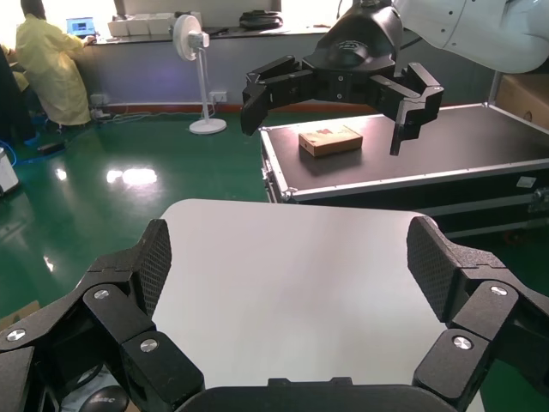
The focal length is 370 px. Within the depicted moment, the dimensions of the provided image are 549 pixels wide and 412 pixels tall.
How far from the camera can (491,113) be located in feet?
6.779

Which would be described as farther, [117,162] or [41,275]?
[117,162]

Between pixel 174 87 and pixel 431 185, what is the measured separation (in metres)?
3.112

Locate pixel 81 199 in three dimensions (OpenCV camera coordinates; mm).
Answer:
(-1355, -45, 2580)

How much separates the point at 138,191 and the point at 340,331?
2.405 meters

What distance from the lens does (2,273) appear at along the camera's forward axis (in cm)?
193.8

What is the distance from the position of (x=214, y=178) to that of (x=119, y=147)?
108.5cm

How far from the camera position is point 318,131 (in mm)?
1756

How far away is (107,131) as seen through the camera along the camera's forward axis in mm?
3620

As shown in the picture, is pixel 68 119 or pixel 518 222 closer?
pixel 518 222

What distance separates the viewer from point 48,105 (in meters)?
3.444

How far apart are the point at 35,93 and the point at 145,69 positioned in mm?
1052

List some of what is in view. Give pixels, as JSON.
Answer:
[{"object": "mouse", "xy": [101, 400]}]

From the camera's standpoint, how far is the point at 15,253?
2075mm

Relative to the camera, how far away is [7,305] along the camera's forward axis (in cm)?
174.9

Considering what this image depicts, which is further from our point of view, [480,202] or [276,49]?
[276,49]

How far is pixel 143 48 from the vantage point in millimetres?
3675

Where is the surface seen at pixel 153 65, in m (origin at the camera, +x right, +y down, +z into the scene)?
(-1.221, -1.421, 3.751)
